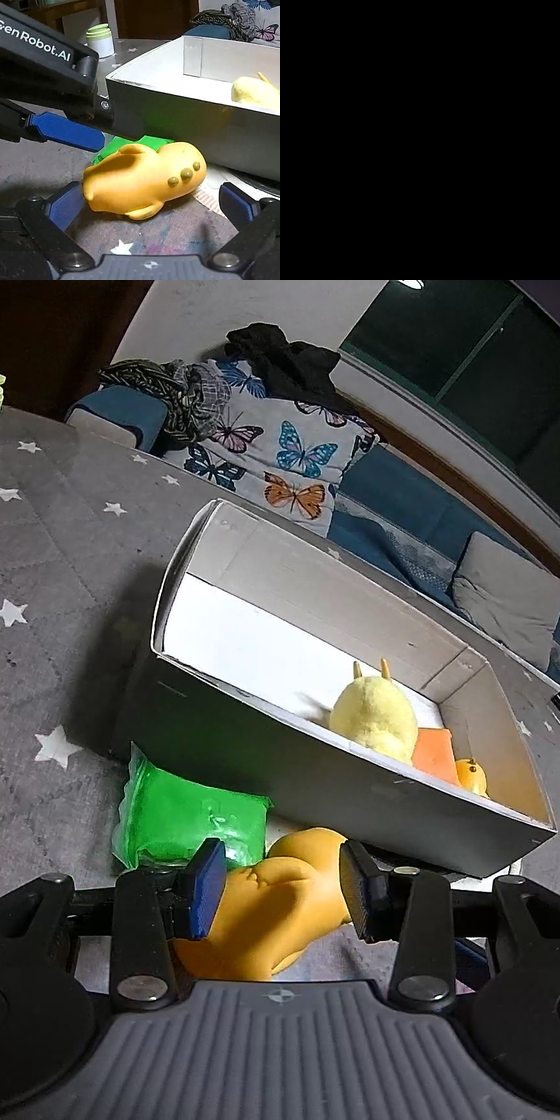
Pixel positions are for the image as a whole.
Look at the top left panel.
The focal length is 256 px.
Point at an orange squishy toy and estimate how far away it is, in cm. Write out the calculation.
Pixel: (147, 178)
Edges: (91, 209), (193, 146)
Size in pixels = √((193 − 91)² + (209 − 146)²) = 120 px
Real size ≈ 8.9 cm
Distance = focal length × real size / size in pixels = 256 × 8.9 / 120 = 19.0 cm
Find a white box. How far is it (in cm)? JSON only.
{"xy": [254, 126], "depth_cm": 19.1}
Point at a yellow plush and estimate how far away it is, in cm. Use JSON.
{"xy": [254, 92], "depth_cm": 23.2}
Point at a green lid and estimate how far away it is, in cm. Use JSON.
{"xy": [98, 28], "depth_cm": 56.6}
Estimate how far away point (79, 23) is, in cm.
261.2
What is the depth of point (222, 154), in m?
0.224
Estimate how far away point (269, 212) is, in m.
0.082
